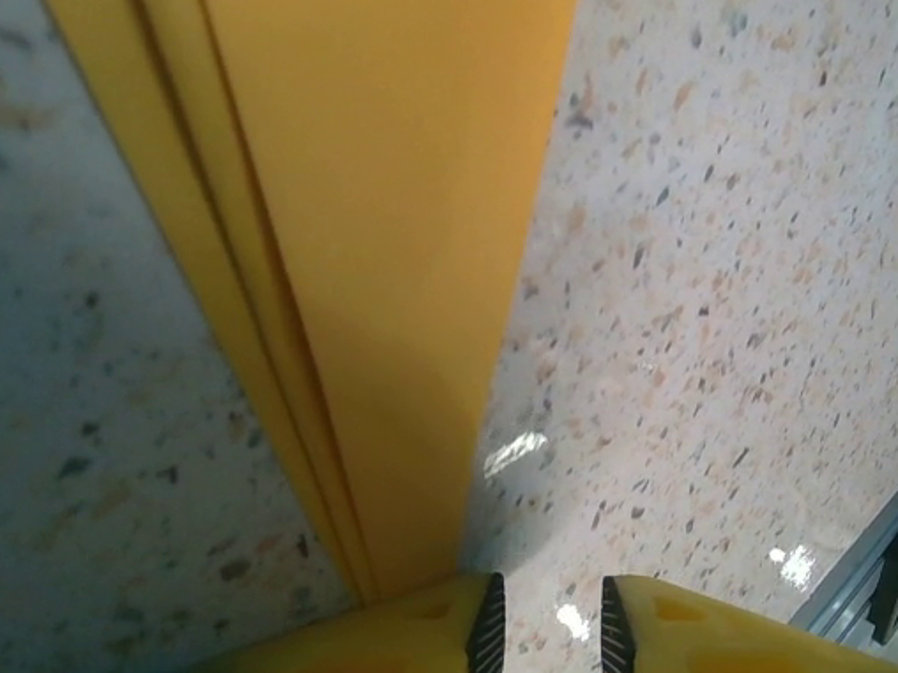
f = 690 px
- Where's the paper at (382, 234) relative to you, gripper frame, all three ways, in cm? No need to be exact. Say it as you would aloud.
- Left two centimetres, up five centimetres, back one centimetre
